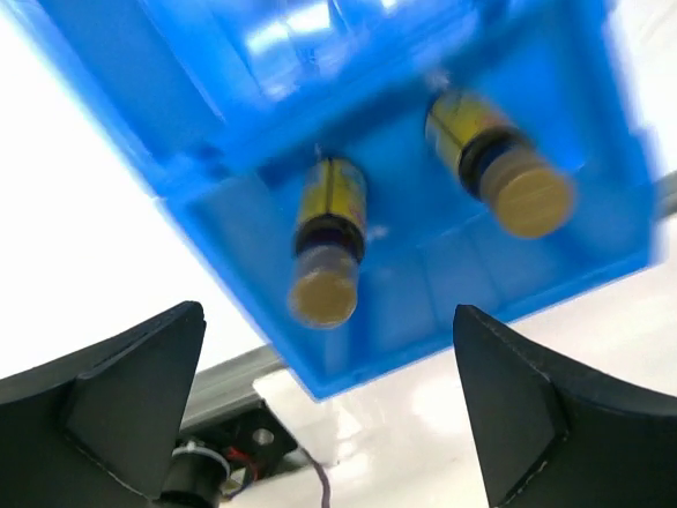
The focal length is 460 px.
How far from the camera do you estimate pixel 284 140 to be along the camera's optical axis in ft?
0.671

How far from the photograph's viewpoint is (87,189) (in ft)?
1.105

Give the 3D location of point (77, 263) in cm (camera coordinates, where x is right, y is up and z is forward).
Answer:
(-21.1, -0.8, 36.7)

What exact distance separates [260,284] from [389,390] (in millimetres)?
213

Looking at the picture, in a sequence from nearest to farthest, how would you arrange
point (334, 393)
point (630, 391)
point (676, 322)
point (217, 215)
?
point (630, 391)
point (217, 215)
point (334, 393)
point (676, 322)

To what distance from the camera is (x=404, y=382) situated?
410mm

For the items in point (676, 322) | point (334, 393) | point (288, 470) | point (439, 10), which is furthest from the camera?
point (288, 470)

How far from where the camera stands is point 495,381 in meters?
0.106

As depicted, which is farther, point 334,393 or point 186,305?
point 334,393

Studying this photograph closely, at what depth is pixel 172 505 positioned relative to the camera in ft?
1.250

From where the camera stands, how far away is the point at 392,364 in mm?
263

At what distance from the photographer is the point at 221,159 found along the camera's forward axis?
210mm

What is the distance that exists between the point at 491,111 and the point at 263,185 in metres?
0.160

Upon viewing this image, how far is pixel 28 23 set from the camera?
0.607ft

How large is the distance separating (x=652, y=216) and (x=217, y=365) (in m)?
0.351

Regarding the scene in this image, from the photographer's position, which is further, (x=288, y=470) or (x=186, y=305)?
(x=288, y=470)

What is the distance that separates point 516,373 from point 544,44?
256 millimetres

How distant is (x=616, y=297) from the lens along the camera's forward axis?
14.27 inches

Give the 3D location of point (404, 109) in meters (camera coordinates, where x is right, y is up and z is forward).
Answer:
(0.044, 0.096, 0.300)

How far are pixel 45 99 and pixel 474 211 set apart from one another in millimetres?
308

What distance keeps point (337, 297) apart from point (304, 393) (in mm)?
256

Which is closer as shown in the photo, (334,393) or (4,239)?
(334,393)

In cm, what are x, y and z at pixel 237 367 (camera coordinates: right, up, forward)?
(-9.3, -10.4, 41.5)
